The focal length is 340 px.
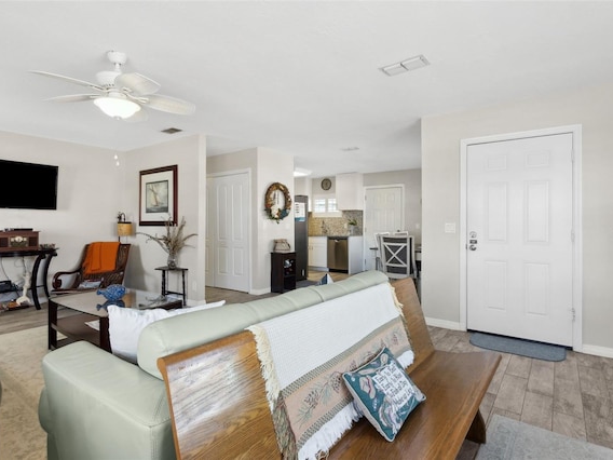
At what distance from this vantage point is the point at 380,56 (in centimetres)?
255

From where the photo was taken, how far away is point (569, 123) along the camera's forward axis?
3.15 metres

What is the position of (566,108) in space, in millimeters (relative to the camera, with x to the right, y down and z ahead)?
(2400, -1123, 3168)

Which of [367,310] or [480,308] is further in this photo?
[480,308]

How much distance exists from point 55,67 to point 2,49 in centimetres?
32

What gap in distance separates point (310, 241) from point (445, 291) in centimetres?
512

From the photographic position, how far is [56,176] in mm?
5035

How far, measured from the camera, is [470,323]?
3.66m

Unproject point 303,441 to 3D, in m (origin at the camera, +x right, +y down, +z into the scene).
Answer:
(-0.01, 0.64, 1.04)

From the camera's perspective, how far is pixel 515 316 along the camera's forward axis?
11.2 ft

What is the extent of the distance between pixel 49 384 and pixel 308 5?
86.3 inches

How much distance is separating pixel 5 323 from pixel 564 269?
19.6ft

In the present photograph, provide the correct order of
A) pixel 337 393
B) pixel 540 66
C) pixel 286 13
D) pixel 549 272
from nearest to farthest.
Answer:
pixel 337 393 → pixel 286 13 → pixel 540 66 → pixel 549 272

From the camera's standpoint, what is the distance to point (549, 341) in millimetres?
3254

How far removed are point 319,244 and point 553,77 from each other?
6124mm

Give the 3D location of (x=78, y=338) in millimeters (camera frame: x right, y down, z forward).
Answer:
(-1776, 844, 2678)

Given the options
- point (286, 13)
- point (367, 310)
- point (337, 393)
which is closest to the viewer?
point (337, 393)

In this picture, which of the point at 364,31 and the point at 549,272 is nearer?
the point at 364,31

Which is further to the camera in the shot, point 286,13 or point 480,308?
point 480,308

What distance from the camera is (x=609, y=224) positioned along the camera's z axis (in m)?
2.99

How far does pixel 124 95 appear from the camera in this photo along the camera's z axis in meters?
2.57

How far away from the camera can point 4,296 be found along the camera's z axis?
461 centimetres

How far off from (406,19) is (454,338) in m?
2.86
